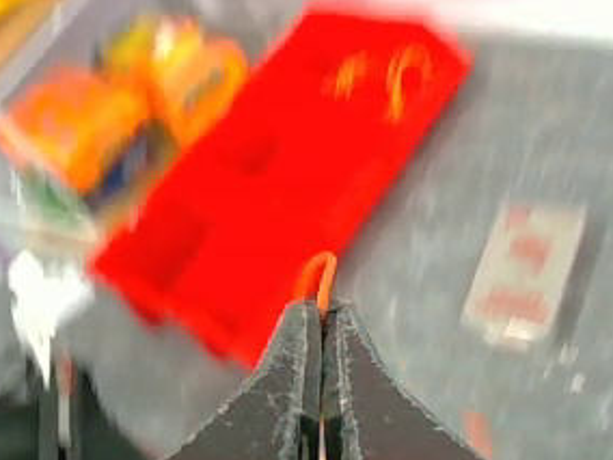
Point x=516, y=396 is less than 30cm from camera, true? no
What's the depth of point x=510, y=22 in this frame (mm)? 873mm
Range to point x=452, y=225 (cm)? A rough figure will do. 71cm
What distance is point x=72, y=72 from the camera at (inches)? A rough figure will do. 35in
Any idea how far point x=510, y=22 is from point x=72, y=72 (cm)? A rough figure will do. 46cm
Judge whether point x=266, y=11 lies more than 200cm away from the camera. no
